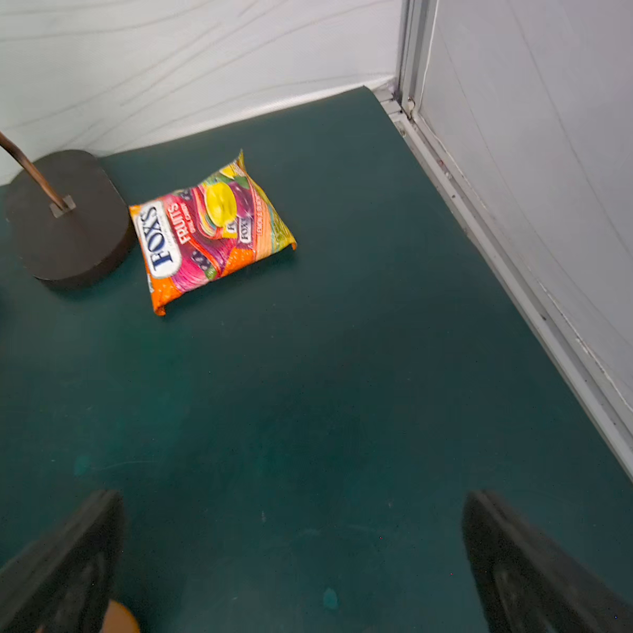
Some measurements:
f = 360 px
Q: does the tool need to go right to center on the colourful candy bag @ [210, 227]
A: no
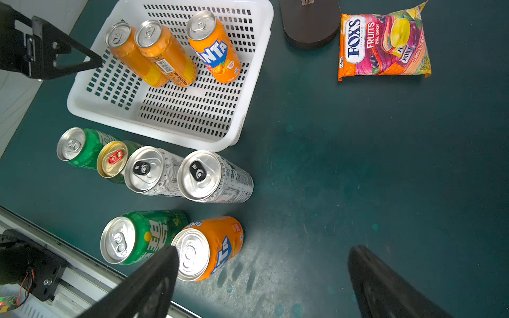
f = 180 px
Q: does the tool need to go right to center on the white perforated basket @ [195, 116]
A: no
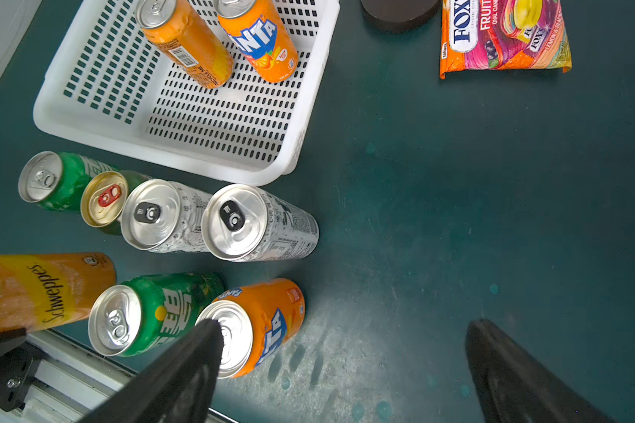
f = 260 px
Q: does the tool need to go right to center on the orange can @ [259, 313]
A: no
